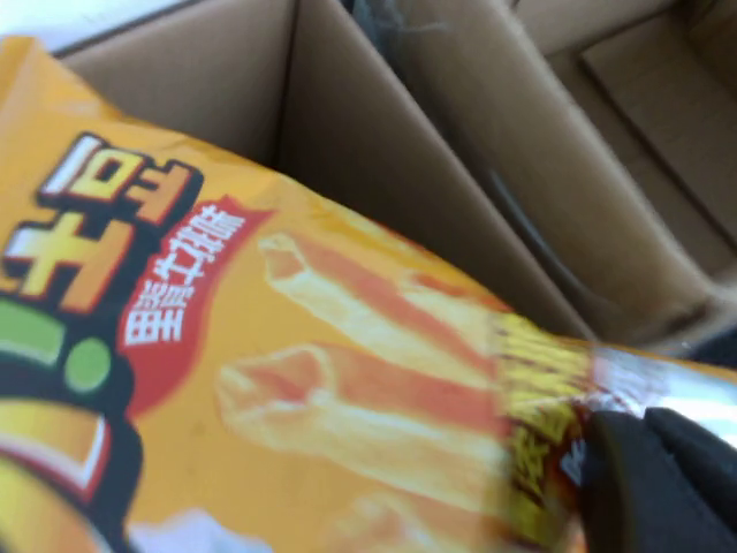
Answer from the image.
Query: Give me the depth of point (480, 247).
Result: Roughly 25.1 cm
Query: Does the camera see point (614, 144) at a greater distance than point (522, 40)? Reply YES or NO.
Result: YES
Query: What is the distance between point (275, 80) and point (357, 78), measured point to point?
Result: Roughly 4.3 cm
Query: How distant is point (480, 247) from point (107, 86)?
Result: Roughly 13.9 cm
Query: Checking: how far is point (357, 78) from my camera right now?
Result: Roughly 26.2 cm
Query: Between point (275, 80) and point (107, 86), what's closest to the camera?
Result: Point (107, 86)
Query: Measure point (403, 157) to point (522, 40), straight line.
Result: Roughly 5.9 cm
